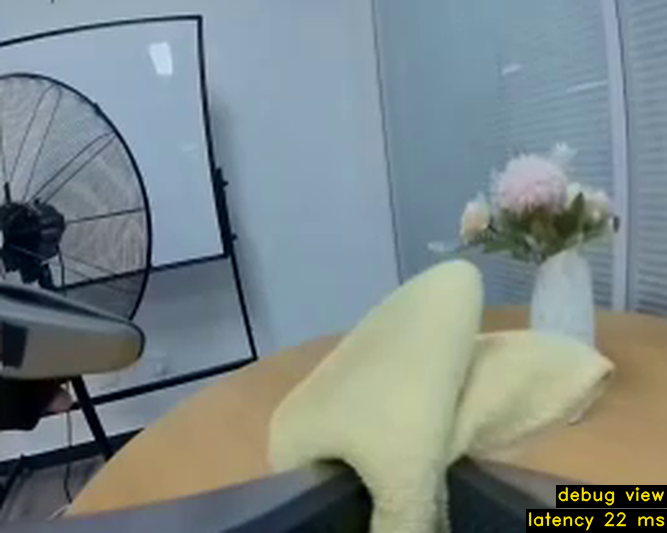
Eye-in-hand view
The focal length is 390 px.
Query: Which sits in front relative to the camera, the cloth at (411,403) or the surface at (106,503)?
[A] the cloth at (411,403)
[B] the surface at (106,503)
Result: A
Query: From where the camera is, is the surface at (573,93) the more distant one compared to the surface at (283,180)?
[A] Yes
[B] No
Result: B
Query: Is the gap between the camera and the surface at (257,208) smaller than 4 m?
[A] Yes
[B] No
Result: A
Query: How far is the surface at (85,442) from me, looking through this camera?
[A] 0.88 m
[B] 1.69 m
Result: B
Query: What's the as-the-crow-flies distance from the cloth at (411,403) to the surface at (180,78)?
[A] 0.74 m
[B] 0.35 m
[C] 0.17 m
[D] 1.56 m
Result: D
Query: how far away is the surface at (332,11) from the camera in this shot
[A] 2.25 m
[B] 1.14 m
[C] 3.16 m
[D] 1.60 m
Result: D
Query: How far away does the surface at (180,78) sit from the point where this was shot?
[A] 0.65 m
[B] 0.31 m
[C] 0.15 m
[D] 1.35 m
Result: D
